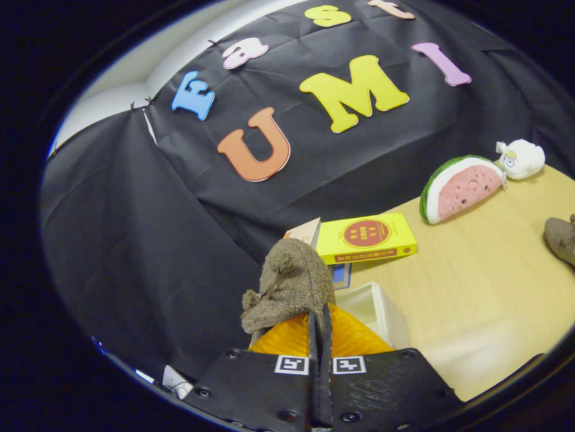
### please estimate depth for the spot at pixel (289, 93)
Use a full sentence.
The estimated depth of the spot at pixel (289, 93) from the camera is 0.641 m.

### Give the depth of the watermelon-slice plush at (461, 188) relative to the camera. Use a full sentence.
By my estimate, the watermelon-slice plush at (461, 188) is 0.352 m from the camera.

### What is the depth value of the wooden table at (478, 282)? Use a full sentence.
The z-distance from the camera to the wooden table at (478, 282) is 0.211 m.

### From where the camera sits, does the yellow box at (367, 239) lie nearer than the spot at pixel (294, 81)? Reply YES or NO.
YES

